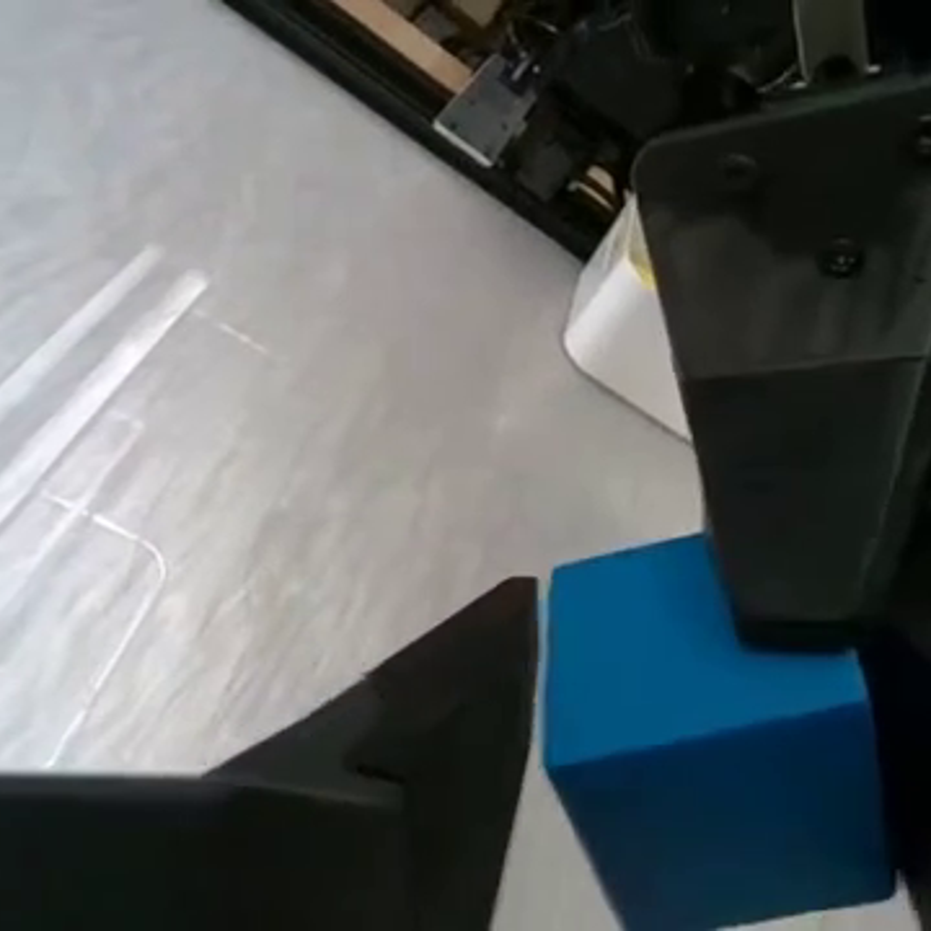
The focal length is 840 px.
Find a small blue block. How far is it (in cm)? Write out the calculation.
Position in the image: (709, 712)
Opposite edges: (544, 761), (870, 703)
Span in pixels = sqrt((870 - 544)**2 + (761 - 703)**2) = 331 px
Physical span ~ 3.0 cm
Distance = focal length * physical span / span in pixels = 840 * 3.0 / 331 = 7.6 cm
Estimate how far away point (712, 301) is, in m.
0.107
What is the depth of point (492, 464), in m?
0.455
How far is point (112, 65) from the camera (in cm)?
45.8
